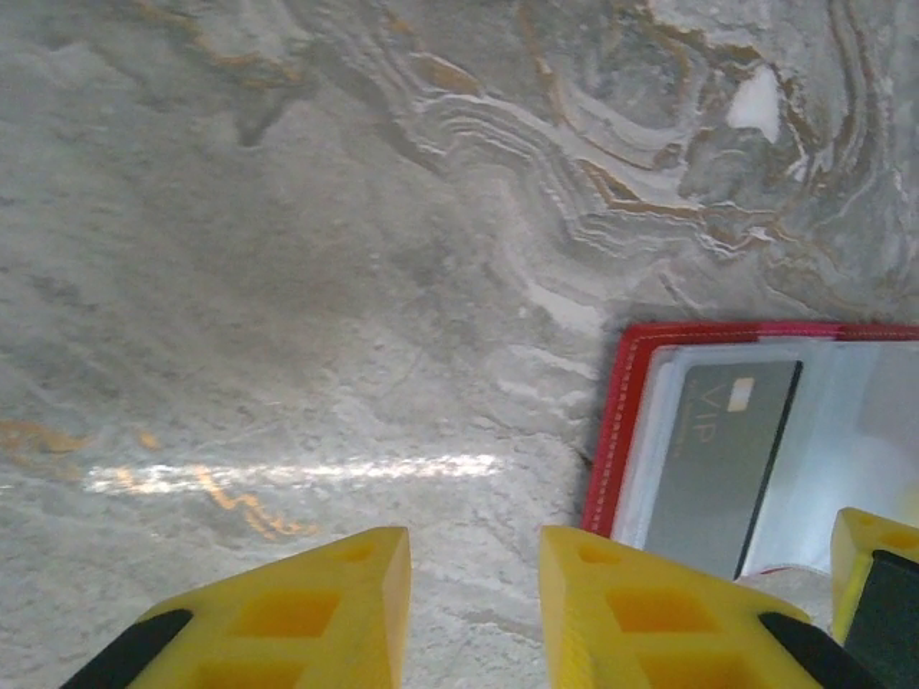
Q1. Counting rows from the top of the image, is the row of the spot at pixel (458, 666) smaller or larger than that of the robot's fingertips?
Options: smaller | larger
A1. larger

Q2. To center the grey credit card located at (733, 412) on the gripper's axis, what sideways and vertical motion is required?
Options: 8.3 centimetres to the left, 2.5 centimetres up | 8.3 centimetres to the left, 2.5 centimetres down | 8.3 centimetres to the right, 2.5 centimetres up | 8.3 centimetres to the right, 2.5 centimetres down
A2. 8.3 centimetres to the right, 2.5 centimetres down

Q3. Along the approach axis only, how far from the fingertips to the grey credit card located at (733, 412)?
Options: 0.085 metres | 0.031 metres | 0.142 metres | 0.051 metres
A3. 0.085 metres

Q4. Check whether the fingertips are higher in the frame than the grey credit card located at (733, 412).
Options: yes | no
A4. no

